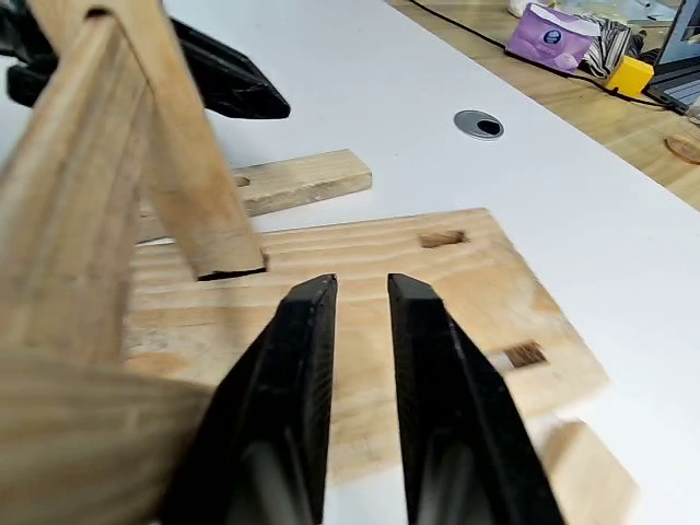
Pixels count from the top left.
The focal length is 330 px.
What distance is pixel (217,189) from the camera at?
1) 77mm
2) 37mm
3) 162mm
3
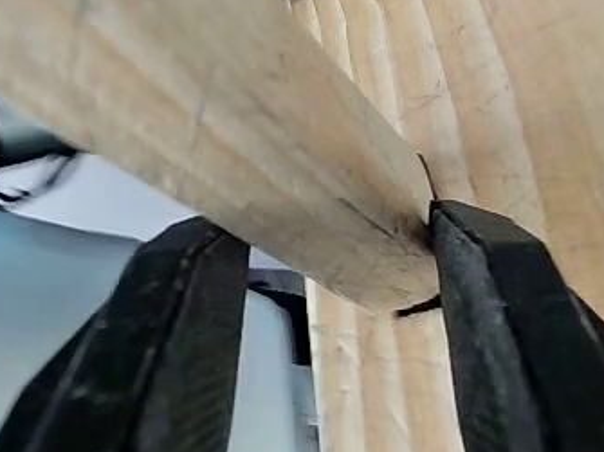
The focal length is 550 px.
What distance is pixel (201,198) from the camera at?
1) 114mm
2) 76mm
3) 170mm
2
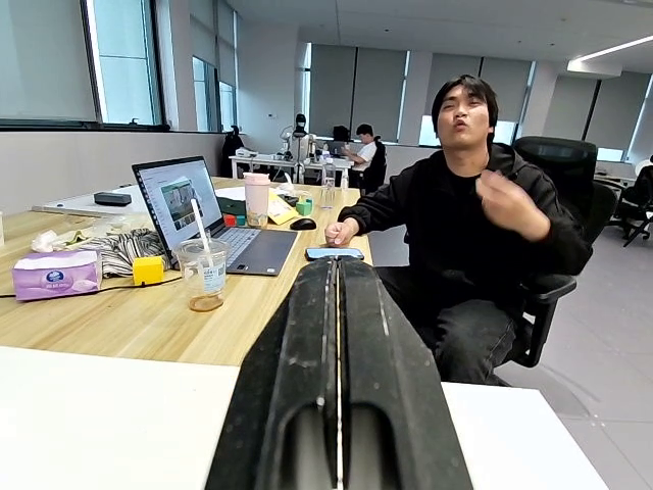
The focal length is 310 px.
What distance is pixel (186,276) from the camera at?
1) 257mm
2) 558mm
2
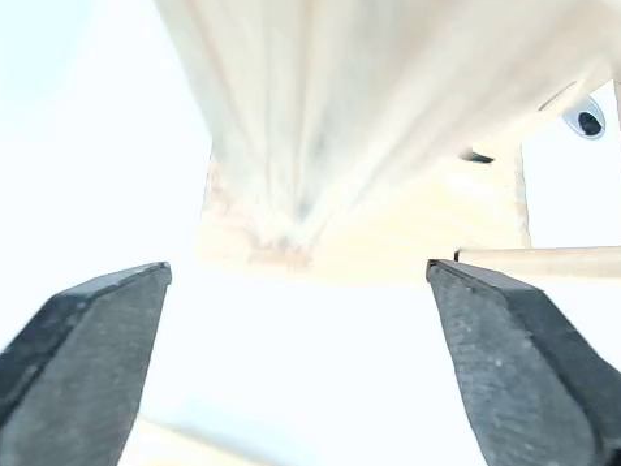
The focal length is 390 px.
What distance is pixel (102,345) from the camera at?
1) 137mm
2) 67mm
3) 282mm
2
